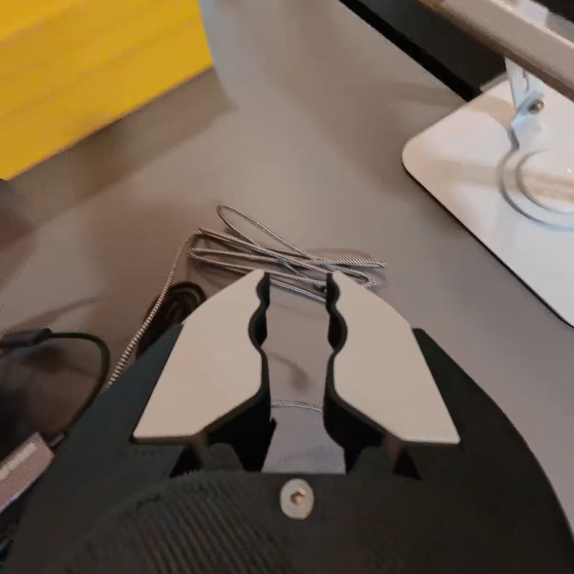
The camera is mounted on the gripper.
Measured in 3D, the distance from the yellow bin located at 70,43 to the grey bench located at 328,120 is 240mm.
The distance from the camera to the grey bench located at 328,120 is 313mm.
Measured in 3D, the distance from the grey hub located at 0,476 to point 29,215 is 260mm.
The yellow bin located at 70,43 lies at roughly 274mm from the camera.
